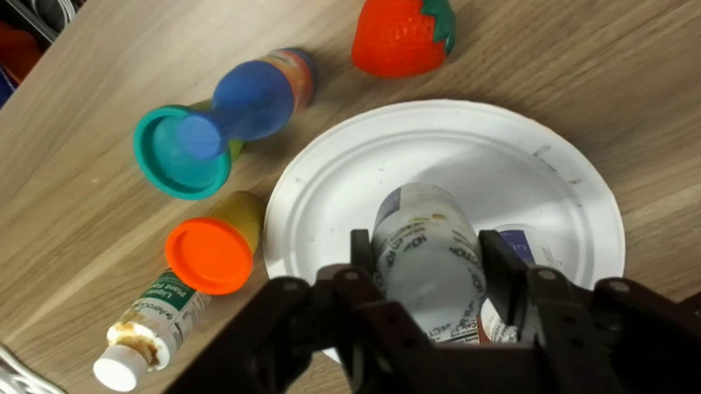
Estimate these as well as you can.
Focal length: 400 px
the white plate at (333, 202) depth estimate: 26.1 cm.
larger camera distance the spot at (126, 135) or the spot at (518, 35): The spot at (126, 135).
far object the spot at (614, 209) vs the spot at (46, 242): The spot at (46, 242).
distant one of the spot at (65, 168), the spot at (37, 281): The spot at (37, 281).
